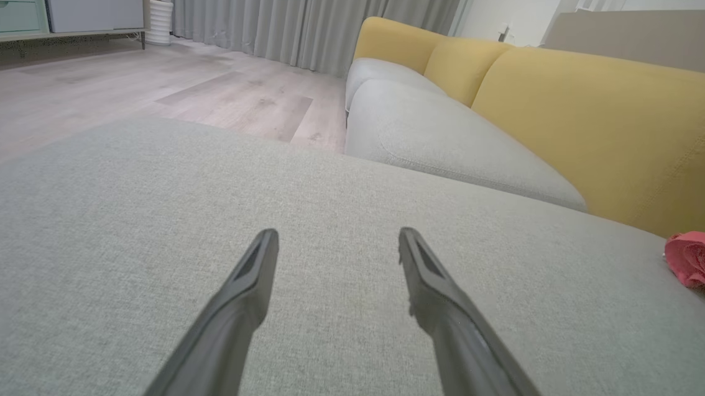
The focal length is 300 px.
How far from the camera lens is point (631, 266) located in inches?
14.90

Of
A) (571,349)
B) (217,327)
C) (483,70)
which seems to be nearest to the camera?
(217,327)

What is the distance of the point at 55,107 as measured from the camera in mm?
1178

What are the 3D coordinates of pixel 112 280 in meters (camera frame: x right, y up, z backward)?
(-0.159, -0.055, -0.187)

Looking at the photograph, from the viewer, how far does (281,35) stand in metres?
3.384

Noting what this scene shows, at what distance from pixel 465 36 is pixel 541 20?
117.5 cm

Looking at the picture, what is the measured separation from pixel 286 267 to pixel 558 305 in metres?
0.244

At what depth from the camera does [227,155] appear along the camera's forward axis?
14.63 inches

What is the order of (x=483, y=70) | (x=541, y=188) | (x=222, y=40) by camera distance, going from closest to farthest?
(x=541, y=188)
(x=483, y=70)
(x=222, y=40)

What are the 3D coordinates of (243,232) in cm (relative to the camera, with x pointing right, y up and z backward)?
(-9.3, -2.9, -25.3)

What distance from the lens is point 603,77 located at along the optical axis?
879 millimetres

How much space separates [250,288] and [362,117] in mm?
1032

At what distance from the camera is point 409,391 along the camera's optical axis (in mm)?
179

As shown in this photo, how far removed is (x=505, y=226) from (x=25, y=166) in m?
0.524

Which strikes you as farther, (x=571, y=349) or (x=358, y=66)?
(x=358, y=66)

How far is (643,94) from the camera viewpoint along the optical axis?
73.9 cm

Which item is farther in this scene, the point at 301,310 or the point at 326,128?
the point at 326,128

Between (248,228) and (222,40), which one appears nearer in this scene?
(248,228)

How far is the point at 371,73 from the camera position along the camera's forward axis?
179.0cm

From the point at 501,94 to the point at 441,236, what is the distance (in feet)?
4.294

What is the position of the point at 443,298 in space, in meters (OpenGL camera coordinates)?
(0.023, -0.026, -0.078)

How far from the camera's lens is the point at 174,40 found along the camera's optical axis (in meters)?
3.107

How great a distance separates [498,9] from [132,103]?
250.4 centimetres
